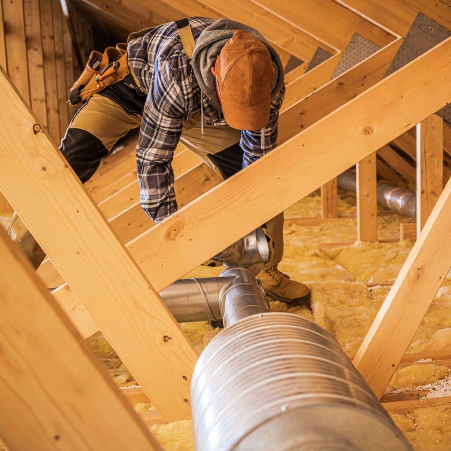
Length of the straight line joining the tool pouch at (100, 73) and the metal truss plate at (355, 53)? Round it.
=> Roughly 1.3 m.
What's the distance from my viewpoint to the brown baseball cap? Round it.
=> That's 2.0 m.
Depth difference? the metal truss plate at (355, 53) vs. the tool pouch at (100, 73). Round it.
=> The metal truss plate at (355, 53) is 0.9 m farther back.
Please tell me the depth of the tan work boot at (24, 240) as seen from the camera. Round it.
=> The camera is 2.4 m from the tan work boot at (24, 240).
I'm checking: the spot at pixel (228, 349) further than 0.7 m from the camera?
=> yes
